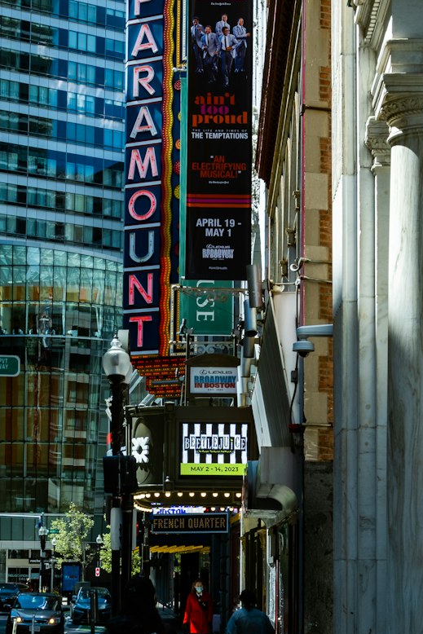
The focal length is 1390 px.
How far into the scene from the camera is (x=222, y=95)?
88.4ft

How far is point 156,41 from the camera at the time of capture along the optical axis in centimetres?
3911

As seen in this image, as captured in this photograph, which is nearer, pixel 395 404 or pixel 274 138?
pixel 395 404

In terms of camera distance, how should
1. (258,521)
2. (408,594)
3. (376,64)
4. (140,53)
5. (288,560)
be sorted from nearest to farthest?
(408,594) → (376,64) → (288,560) → (258,521) → (140,53)

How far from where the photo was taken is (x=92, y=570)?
27.6 m

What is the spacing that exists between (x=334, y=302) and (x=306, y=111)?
223 inches

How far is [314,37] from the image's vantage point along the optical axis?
1785 cm

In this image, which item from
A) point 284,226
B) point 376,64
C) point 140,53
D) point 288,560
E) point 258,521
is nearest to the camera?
point 376,64

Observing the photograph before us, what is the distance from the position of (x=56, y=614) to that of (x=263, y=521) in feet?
59.5

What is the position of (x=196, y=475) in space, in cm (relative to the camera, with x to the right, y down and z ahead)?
(-31, 316, 2758)

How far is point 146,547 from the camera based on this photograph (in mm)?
65415

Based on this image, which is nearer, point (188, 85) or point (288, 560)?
point (288, 560)

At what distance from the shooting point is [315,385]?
55.6 ft

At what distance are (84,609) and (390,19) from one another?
53.0 m

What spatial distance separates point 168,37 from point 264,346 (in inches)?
728

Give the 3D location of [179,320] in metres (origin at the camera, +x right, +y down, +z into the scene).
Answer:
(-0.90, 0.11, 39.39)

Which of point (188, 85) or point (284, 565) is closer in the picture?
point (284, 565)

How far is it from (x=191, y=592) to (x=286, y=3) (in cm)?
1628

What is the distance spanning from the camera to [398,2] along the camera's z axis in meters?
10.4

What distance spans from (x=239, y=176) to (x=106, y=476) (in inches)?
326

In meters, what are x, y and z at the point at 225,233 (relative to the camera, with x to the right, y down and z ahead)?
(0.27, -1.63, 27.54)

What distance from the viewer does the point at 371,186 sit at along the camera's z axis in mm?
11926

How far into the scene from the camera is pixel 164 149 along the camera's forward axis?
37.9 m
